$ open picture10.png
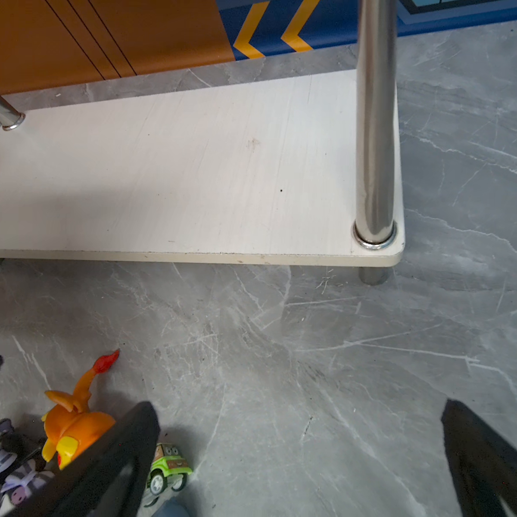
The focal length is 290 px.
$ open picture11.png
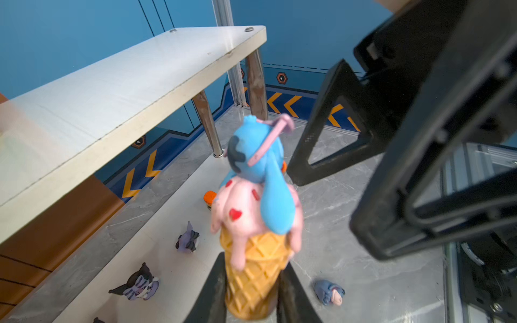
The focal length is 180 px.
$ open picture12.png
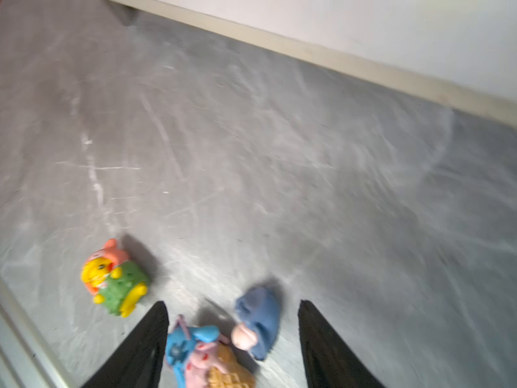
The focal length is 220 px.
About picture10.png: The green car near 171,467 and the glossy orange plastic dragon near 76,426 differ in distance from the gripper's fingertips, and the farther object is the glossy orange plastic dragon.
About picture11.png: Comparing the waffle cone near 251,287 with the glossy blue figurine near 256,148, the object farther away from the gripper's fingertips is the glossy blue figurine.
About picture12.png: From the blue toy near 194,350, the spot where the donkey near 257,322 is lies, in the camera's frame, 4.7 centimetres right, 2.4 centimetres up and 0.8 centimetres back.
